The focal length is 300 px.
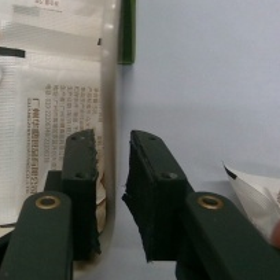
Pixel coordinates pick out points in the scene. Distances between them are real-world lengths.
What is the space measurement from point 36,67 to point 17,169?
1.46 inches

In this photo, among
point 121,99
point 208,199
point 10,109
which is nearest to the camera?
point 208,199

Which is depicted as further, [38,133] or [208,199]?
[38,133]

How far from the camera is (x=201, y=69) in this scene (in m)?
0.194

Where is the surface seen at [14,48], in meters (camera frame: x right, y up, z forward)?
(-0.044, 0.033, 0.100)

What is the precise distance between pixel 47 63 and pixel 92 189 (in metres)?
0.055

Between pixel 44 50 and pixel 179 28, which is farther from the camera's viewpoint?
pixel 179 28

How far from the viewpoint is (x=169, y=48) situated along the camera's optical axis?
20.4 centimetres

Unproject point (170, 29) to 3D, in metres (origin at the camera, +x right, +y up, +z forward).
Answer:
(0.021, 0.077, 0.214)

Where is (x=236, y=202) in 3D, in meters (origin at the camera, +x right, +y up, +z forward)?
(0.044, -0.029, 0.150)

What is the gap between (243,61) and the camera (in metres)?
0.199

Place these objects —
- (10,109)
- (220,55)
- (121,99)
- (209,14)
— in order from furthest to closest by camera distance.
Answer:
(209,14)
(220,55)
(121,99)
(10,109)

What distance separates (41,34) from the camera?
107 millimetres

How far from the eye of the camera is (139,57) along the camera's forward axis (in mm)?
199

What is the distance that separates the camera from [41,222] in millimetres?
61

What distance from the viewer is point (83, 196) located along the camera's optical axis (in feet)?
0.240

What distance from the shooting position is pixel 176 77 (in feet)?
0.624

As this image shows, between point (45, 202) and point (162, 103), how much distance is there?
0.122 metres

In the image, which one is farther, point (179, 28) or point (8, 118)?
point (179, 28)

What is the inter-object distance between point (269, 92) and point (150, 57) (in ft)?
0.241

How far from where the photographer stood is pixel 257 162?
0.529ft

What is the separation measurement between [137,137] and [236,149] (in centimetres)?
8.2

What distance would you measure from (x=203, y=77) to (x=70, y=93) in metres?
0.106
